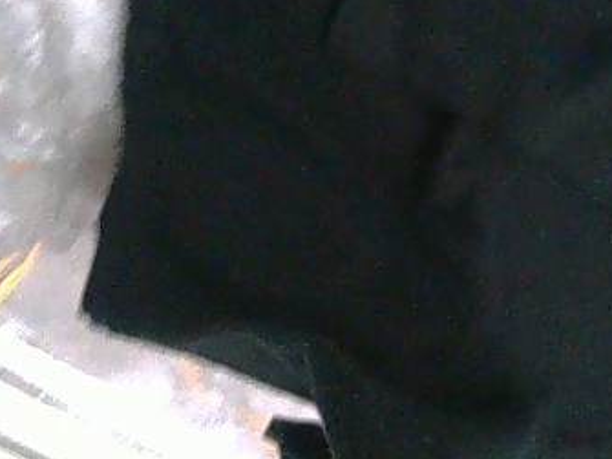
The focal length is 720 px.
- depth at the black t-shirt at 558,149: 0.277m
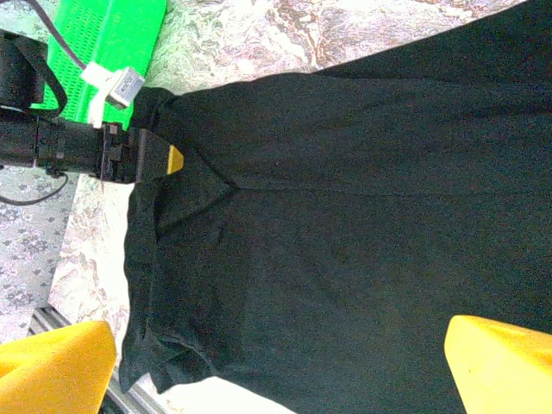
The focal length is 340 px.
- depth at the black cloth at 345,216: 0.309m
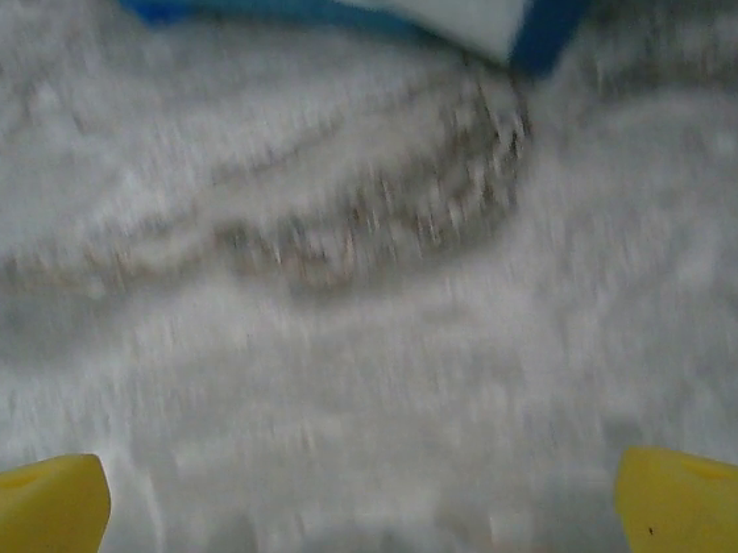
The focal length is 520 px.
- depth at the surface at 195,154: 0.189m
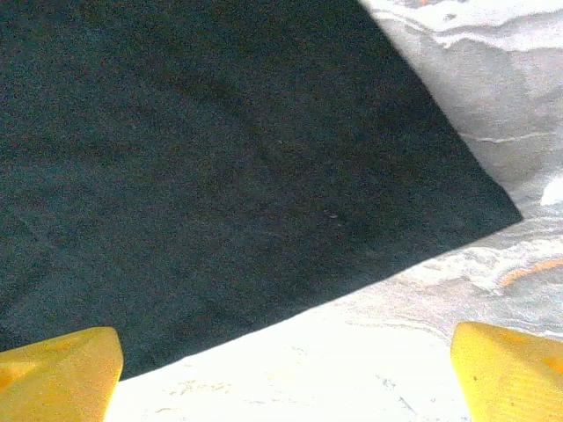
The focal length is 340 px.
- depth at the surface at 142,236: 0.191m
